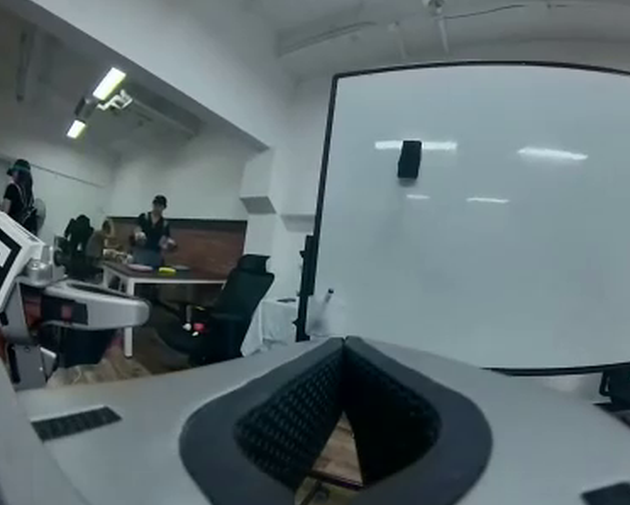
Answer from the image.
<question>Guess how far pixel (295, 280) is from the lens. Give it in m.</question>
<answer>2.546 m</answer>
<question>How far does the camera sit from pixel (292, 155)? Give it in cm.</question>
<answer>261.7 cm</answer>
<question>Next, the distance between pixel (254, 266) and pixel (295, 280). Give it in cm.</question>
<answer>45.2 cm</answer>
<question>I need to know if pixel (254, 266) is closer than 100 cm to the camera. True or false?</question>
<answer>False</answer>
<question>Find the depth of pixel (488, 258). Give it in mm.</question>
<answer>568 mm</answer>
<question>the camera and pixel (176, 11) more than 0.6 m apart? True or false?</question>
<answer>True</answer>
